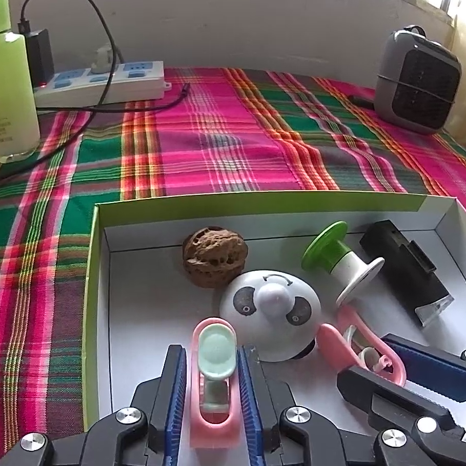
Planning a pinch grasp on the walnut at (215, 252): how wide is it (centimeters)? 3.0cm
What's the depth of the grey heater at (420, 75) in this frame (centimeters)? 26.2cm
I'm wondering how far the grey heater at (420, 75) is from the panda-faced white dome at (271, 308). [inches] 14.4in
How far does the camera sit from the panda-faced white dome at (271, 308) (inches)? 5.1in
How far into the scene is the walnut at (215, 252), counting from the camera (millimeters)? 139mm
